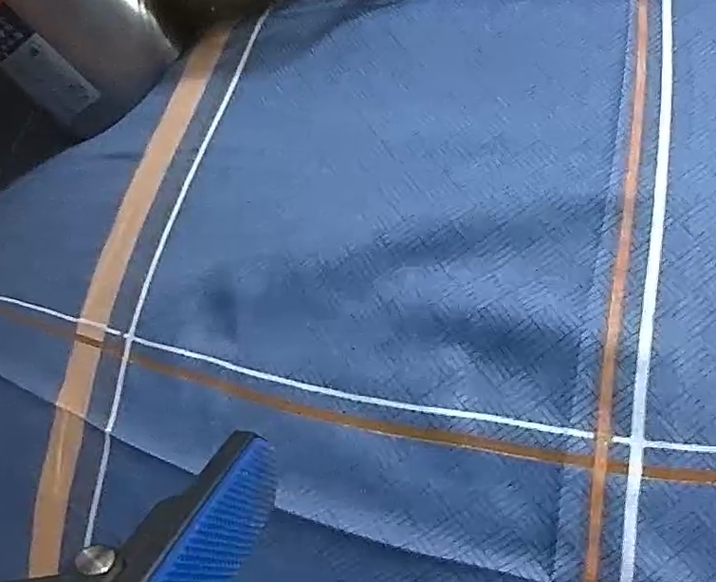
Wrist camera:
closest to cam between pixel 165,59 and pixel 60,494?
Answer:
pixel 60,494
Let me know the depth of pixel 351,75. [centimeters] No need to be exact. Just the number.
Answer:
24
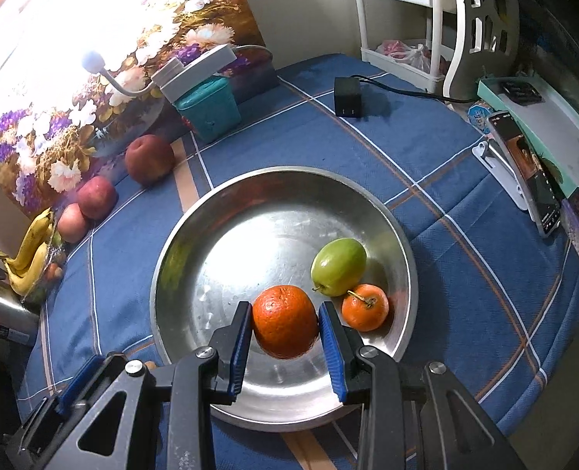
closest to cam between pixel 349,253 and pixel 107,183?
Answer:
pixel 349,253
Let me know the depth of pixel 330,444. [centimeters] No need to be exact. Just the number.
Answer:
13
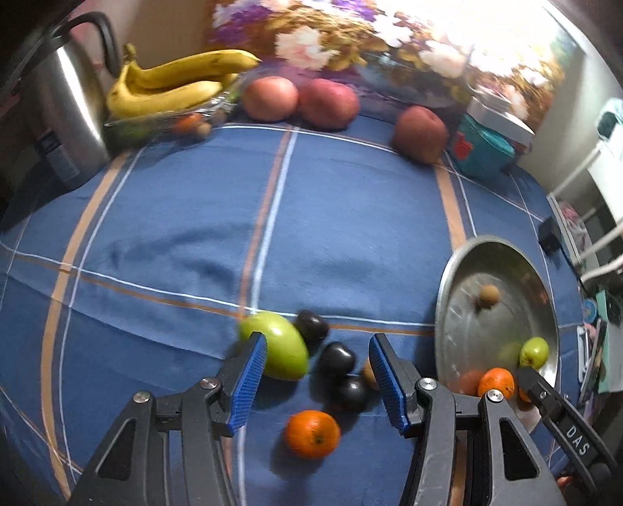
closest to cam between pixel 321,217 and pixel 361,314?
Answer:
pixel 361,314
Let me know the depth of pixel 210,162. [centimeters] No need to be exact. Just the number.
Answer:
23
